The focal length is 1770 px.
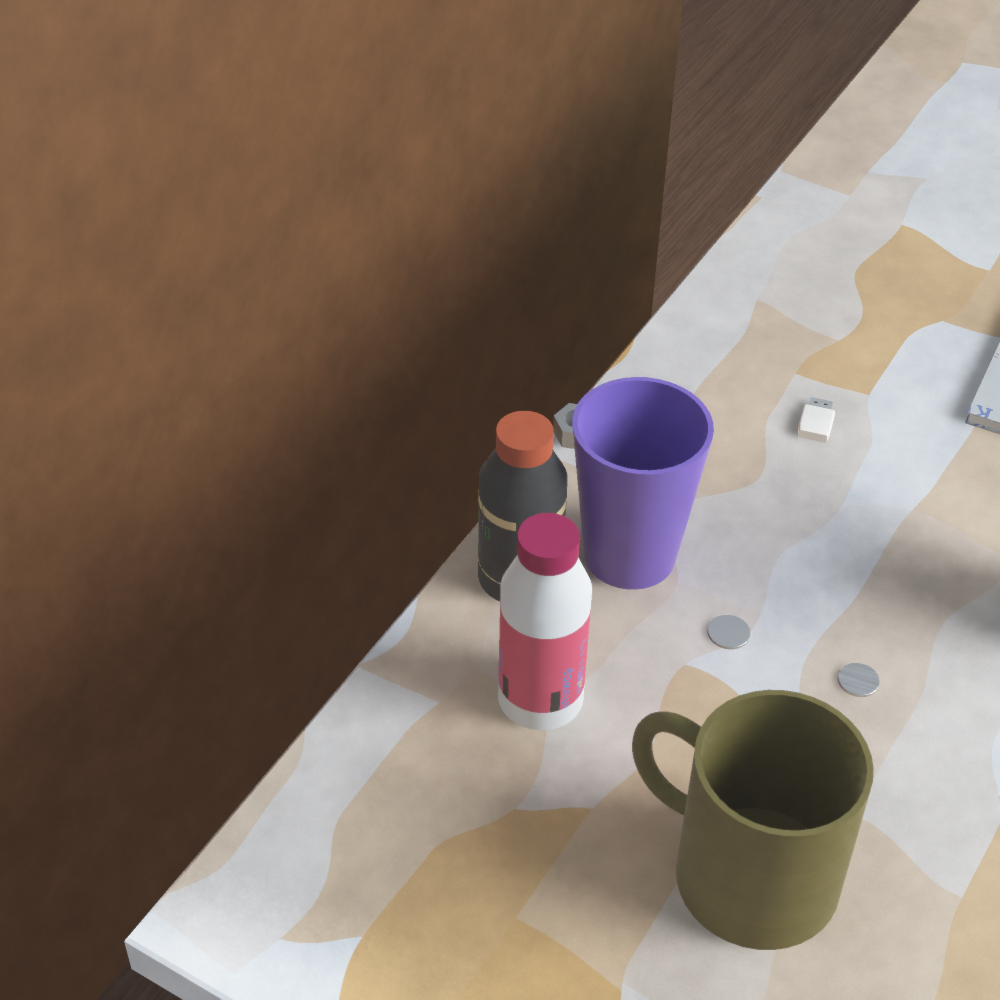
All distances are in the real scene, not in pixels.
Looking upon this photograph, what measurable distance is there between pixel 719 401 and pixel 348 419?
492mm

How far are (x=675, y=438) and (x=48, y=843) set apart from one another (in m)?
0.650

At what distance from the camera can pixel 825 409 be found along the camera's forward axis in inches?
43.14

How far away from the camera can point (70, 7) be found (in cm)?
101.0

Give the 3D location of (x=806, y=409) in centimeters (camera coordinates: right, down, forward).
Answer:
(19.0, -5.6, 109.6)

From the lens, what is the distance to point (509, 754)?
3.017 feet

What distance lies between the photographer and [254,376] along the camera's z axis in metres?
1.353

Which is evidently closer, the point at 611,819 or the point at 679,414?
the point at 611,819

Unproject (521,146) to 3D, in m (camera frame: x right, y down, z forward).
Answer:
(0.020, -0.323, 1.615)

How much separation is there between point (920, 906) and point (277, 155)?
69.9 centimetres

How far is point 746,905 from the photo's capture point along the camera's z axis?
0.818 meters

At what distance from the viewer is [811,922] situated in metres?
0.834

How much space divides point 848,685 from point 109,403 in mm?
540

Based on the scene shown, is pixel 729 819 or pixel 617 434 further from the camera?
pixel 617 434

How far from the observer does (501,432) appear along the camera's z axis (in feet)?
3.031

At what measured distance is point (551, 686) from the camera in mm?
904

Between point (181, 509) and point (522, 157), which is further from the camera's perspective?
point (522, 157)

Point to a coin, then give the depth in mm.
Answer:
(729,632), 976 mm
